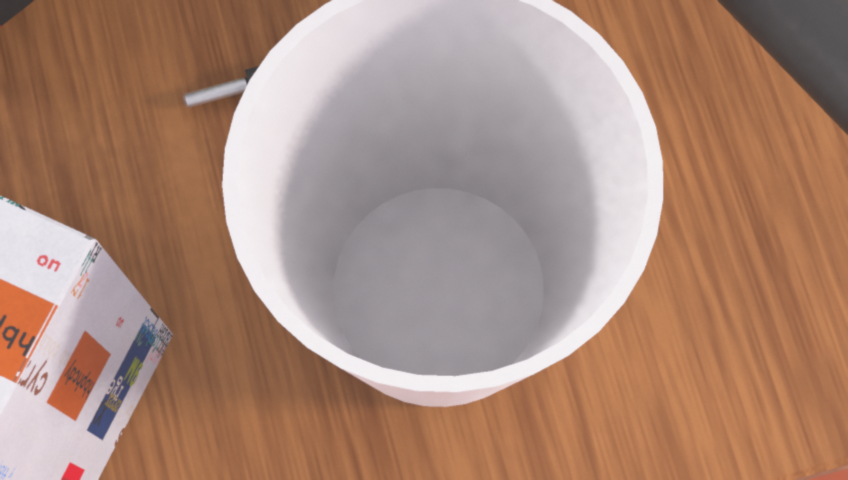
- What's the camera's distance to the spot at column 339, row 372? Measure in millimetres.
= 379
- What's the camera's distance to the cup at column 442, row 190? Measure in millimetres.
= 388
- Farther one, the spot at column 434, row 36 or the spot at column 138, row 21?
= spot at column 138, row 21
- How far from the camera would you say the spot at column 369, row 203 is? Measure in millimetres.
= 381
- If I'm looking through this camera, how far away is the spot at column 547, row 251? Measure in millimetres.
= 373
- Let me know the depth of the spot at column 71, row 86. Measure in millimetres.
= 400
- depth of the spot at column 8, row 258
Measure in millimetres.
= 289
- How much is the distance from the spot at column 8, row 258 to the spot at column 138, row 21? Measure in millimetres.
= 133
